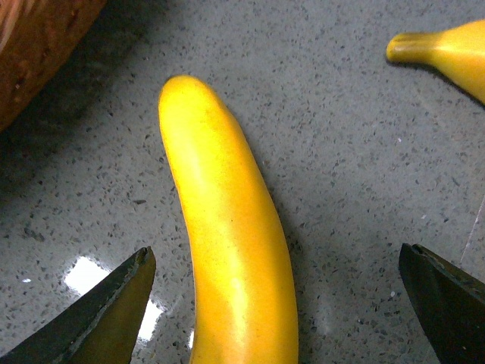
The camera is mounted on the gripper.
Question: How far back from the lens is the curved yellow banana at (246, 320)? No need to be exact.
Answer: ~108 millimeters.

Question: To line the hand up with the curved yellow banana at (246, 320), how far left or right, and how far up or down? No need to be exact.
Answer: Left 7 millimeters, down 26 millimeters.

Question: Please report the left/right offset of the brown wicker basket at (41, 30) from the gripper. No need to be exact.
Answer: Left 102 millimeters.

Question: By how much should the gripper move forward to bring its tips level with the brown wicker basket at (41, 30)? No need to be exact.
Answer: ~80 millimeters.

Question: Using the camera on my hand, how far up or down is the brown wicker basket at (41, 30) from where I point? No need to be exact.
Answer: Up 62 millimeters.

